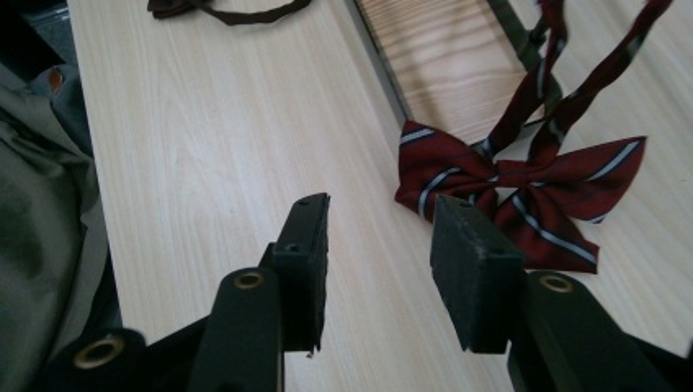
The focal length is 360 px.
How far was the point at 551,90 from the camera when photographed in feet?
0.77

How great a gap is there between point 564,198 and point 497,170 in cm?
4.4

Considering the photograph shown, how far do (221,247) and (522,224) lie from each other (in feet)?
0.66

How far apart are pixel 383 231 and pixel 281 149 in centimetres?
9.5

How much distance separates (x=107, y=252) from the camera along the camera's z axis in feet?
1.05

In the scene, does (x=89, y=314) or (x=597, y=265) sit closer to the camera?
(x=597, y=265)

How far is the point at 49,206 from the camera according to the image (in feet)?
1.05

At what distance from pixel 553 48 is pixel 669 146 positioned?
17.0 cm

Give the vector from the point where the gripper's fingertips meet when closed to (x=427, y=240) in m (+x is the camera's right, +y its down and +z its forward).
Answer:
(0.046, 0.024, 0.127)

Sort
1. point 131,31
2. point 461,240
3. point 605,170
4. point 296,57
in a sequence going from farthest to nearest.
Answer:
1. point 131,31
2. point 296,57
3. point 605,170
4. point 461,240

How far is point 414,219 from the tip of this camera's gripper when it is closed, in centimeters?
13.7

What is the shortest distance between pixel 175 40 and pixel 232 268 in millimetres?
197

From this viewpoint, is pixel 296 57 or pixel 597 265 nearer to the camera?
pixel 597 265

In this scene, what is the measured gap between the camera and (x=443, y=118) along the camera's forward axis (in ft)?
0.83

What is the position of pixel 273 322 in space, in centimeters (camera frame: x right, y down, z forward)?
(-1.2, 2.1, 5.8)

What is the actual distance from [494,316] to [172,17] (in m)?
0.34

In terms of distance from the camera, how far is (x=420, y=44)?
0.27 metres

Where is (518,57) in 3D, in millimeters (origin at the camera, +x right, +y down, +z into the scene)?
(125, -100, 255)

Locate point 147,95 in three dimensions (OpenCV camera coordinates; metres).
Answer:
(-0.159, -0.081, 0.284)

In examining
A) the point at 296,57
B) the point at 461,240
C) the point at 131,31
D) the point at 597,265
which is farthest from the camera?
the point at 131,31

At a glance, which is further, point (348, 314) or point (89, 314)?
point (89, 314)

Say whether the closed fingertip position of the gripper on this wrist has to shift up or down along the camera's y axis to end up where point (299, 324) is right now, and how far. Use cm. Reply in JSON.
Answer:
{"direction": "down", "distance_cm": 2.1}

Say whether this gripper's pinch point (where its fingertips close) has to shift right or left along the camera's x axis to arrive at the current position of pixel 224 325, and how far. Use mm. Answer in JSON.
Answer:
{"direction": "left", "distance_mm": 29}

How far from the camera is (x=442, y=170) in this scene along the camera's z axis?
22.0 centimetres

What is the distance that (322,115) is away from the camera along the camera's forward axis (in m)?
0.27

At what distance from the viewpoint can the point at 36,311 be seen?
0.989 ft

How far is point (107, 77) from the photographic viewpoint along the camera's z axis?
0.29m
